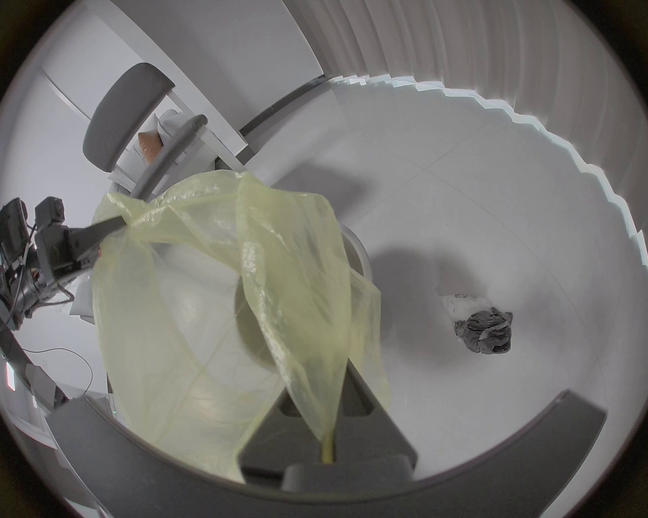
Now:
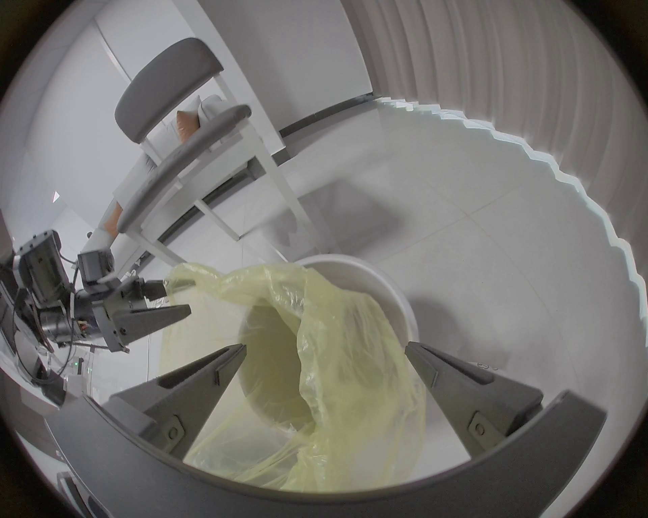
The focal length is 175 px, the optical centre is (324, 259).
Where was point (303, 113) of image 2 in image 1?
[259, 108]
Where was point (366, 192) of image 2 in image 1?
[328, 169]
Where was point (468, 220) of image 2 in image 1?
[426, 173]
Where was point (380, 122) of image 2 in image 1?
[335, 102]
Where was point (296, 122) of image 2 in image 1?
[255, 119]
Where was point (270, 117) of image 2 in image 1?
[228, 119]
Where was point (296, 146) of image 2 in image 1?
[258, 141]
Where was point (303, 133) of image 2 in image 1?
[263, 127]
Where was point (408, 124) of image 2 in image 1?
[361, 98]
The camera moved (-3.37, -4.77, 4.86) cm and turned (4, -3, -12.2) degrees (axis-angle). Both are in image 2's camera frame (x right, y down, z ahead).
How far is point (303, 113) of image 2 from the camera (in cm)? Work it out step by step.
Match in image 1: (259, 108)
Lens distortion: too large to triangulate
Depth by eye ≈ 143.6 cm
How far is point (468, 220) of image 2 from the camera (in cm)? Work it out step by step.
Match in image 1: (426, 173)
Lens distortion: too large to triangulate
Depth by eye ≈ 42.6 cm
